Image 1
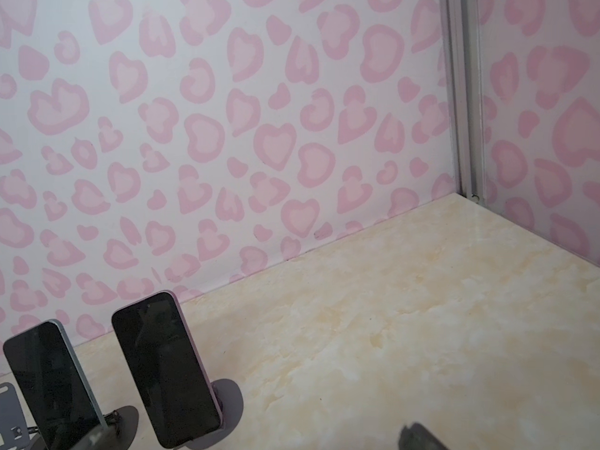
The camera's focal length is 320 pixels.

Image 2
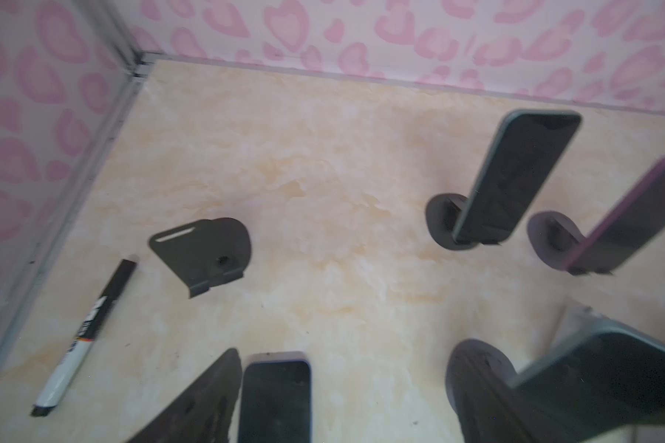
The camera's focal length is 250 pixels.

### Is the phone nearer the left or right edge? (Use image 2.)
Right.

